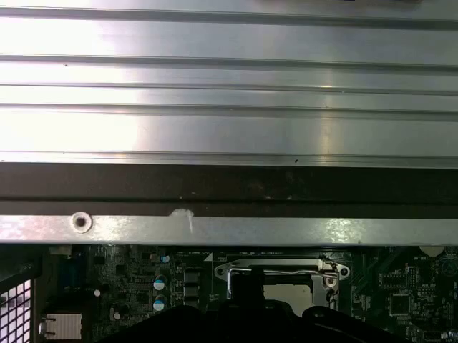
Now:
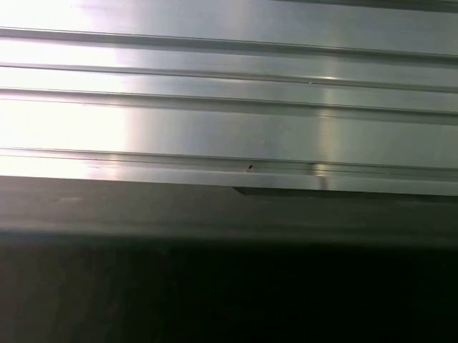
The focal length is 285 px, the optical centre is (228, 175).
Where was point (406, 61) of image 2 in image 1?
[420, 72]
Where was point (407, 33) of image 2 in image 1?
[420, 49]
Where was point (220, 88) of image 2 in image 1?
[272, 99]
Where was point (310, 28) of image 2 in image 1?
[343, 49]
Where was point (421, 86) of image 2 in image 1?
[432, 91]
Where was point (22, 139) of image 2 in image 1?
[114, 145]
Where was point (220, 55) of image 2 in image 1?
[272, 72]
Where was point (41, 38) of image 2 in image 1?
[130, 63]
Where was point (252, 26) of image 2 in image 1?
[297, 49]
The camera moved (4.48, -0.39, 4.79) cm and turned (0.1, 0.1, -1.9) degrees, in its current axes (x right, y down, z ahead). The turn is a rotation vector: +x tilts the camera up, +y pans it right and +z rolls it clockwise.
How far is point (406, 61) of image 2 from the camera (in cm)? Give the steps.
In image 1: (420, 72)
Lens distortion: small
With the camera's turn undone = (420, 72) rotated by (-0.1, -0.1, 1.9) degrees = (422, 79)
Parallax in y = 79 - 61 = 18 px
Pixels from centre = 79 - 175 = -96 px
Depth = (focal length * move down - pixels from centre * move ahead) / parallax = (285 * (-0.39) - (-96) * 4.79) / 18 = (-111.15 - (-459.84)) / 18 = 348.69 / 18 = 19.4 cm
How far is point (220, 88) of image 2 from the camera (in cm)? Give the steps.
In image 1: (272, 99)
Lens distortion: small
With the camera's turn undone = (272, 99) rotated by (-0.1, -0.1, 1.9) degrees = (274, 101)
Parallax in x = 274 - 220 = 54 px
Pixels from centre = 274 - 228 = 46 px
Depth = (focal length * move right - pixels from centre * move ahead) / parallax = (285 * 4.48 - 46 * 4.79) / 54 = (1276.8 - 220.34) / 54 = 1056.46 / 54 = 19.6 cm
